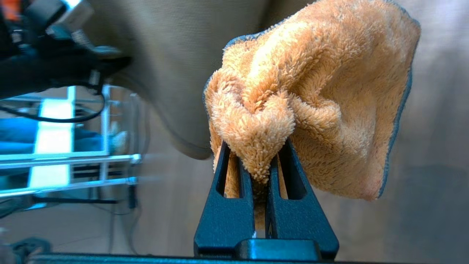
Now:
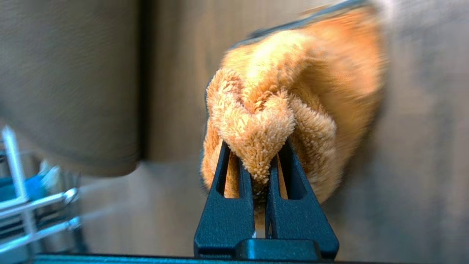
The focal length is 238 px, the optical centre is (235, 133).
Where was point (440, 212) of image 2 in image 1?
[385, 229]
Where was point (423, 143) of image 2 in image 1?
[385, 195]
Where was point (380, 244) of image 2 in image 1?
[354, 241]
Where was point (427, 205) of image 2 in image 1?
[380, 225]
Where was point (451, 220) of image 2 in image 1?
[388, 234]
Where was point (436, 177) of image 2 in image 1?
[387, 212]
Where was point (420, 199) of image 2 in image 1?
[378, 221]
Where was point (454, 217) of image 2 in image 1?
[389, 233]
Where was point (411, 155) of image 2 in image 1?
[378, 199]
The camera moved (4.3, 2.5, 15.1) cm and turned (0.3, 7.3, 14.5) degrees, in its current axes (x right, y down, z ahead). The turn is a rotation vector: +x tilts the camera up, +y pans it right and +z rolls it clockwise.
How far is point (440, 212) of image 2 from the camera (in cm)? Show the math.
Match in image 1: (385, 229)
Lens distortion: small
With the camera's turn undone = (385, 229) rotated by (-0.3, -7.3, -14.5) degrees = (364, 189)
Parallax in x = 364 - 440 = -76 px
Pixels from centre = 364 - 235 = 129 px
Depth = (focal length * move right - pixels from centre * move ahead) / parallax = (238 * 4.3 - 129 * 15.1) / (-76) = (1023.4 - 1947.9) / (-76) = -924.5 / (-76) = 12.2 cm
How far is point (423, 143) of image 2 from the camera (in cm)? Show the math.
Match in image 1: (385, 195)
Lens distortion: small
With the camera's turn undone = (385, 195) rotated by (-0.3, -7.3, -14.5) degrees = (356, 159)
Parallax in x = 356 - 423 = -67 px
Pixels from centre = 356 - 235 = 121 px
Depth = (focal length * move right - pixels from centre * move ahead) / parallax = (238 * 4.3 - 121 * 15.1) / (-67) = (1023.4 - 1827.1) / (-67) = -803.7 / (-67) = 12.0 cm
